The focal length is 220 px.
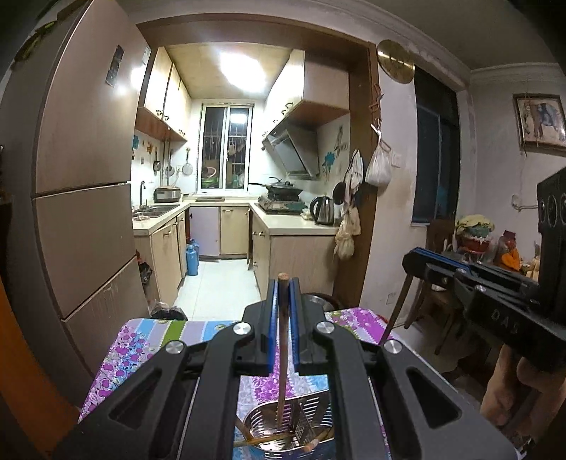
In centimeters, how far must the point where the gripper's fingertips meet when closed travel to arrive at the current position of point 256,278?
223.8

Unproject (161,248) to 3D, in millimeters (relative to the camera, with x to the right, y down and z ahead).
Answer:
(-917, 103, 1437)

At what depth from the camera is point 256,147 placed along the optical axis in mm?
3069

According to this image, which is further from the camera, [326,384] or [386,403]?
[326,384]

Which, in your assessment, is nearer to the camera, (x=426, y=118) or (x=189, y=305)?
(x=426, y=118)

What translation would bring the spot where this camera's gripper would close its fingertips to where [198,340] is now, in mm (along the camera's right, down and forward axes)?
(-215, 233, 341)

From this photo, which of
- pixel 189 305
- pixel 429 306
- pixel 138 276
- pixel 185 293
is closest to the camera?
pixel 138 276

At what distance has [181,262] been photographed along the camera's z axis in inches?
80.74

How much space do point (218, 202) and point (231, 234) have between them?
463mm

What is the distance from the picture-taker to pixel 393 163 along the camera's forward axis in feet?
3.852

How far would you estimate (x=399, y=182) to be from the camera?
1221 mm

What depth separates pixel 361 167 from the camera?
3.955 feet

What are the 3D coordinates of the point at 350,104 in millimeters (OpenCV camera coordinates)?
(468, -913, 1286)

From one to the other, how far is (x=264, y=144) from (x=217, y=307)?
2.273 m

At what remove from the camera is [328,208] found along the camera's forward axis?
1582 millimetres

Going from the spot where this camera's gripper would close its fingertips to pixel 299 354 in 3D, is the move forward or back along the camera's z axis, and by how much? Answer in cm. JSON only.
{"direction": "back", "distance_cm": 6.1}

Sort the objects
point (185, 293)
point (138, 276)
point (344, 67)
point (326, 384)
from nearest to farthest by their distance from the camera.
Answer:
point (326, 384)
point (138, 276)
point (344, 67)
point (185, 293)

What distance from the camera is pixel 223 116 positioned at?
2.865 meters

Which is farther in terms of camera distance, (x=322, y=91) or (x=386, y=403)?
(x=322, y=91)

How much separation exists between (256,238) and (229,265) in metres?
0.853

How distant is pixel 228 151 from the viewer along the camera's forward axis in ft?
10.034

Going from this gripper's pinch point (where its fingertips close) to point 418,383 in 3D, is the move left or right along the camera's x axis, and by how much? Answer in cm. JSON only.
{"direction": "right", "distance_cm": 4.6}

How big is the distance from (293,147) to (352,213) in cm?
105.4

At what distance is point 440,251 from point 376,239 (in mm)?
749

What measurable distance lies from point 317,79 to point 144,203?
2.002 m

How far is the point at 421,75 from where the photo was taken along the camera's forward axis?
1.177 m

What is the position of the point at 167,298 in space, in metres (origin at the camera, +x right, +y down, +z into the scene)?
(-0.942, 0.519, 1.529)
